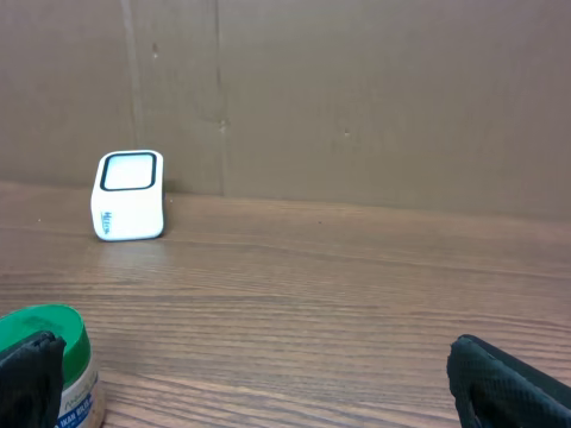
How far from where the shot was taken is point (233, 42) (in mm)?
555

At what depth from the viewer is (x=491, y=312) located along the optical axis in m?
0.40

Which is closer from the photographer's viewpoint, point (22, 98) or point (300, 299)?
point (300, 299)

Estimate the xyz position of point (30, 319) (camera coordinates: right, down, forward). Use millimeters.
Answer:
(-170, 70, 246)

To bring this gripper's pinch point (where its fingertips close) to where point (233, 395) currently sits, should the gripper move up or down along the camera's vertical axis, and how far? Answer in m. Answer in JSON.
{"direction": "down", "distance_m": 0.107}

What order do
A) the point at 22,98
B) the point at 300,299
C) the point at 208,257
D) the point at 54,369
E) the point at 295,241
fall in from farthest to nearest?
the point at 22,98, the point at 295,241, the point at 208,257, the point at 300,299, the point at 54,369

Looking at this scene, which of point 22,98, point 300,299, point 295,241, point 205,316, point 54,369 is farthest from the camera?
point 22,98

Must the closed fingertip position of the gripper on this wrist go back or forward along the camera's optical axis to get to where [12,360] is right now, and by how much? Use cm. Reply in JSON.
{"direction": "back", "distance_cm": 2.1}

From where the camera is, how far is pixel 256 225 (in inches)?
22.06

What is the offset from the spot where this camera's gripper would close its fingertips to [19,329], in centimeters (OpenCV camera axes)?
(-16.6, 4.0, 14.3)

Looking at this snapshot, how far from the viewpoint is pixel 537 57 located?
1.701 ft

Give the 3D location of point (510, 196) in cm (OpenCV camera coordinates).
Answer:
(34.1, -2.6, 60.0)

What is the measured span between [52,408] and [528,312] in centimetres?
44.4

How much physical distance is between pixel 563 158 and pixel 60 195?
0.79m

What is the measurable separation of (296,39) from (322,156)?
6.86 inches

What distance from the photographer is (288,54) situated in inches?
21.74

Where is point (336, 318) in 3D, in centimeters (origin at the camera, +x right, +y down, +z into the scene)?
(5.0, 10.3, 38.6)

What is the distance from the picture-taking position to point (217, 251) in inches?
19.33

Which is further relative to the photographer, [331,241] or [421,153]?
[421,153]

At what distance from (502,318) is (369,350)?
0.15 m

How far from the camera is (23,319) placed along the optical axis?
0.25 metres

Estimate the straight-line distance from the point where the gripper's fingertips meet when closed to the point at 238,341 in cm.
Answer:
27.3

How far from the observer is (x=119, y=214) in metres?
0.49

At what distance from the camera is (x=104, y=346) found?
338mm

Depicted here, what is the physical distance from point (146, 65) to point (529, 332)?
600 millimetres

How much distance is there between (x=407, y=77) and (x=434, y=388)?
407mm

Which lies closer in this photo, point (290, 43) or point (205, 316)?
point (205, 316)
